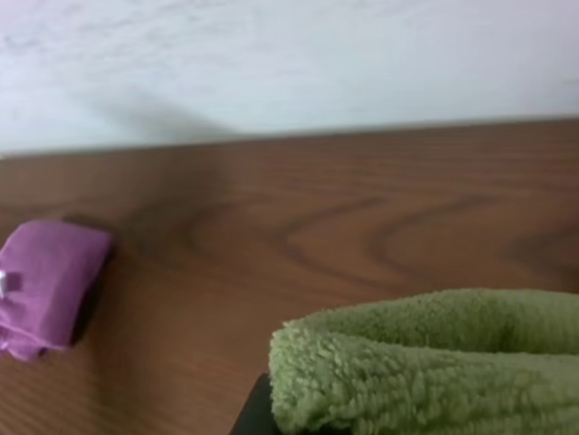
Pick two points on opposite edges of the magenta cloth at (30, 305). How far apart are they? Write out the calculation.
True span ≈ 14.8 cm
Opposite edges: (11, 352), (65, 222)
Apparent span = √((65 - 11)² + (352 - 222)²) = 141 px
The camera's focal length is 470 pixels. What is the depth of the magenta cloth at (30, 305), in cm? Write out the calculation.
Depth = focal length · true span / apparent span = 470 · 14.8 / 141 = 49.3 cm
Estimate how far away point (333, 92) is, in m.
0.397
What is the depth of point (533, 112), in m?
0.347
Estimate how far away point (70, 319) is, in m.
0.472
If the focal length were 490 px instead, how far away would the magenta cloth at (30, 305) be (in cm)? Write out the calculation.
Depth = focal length · true span / apparent span = 490 · 14.8 / 141 = 51.4 cm
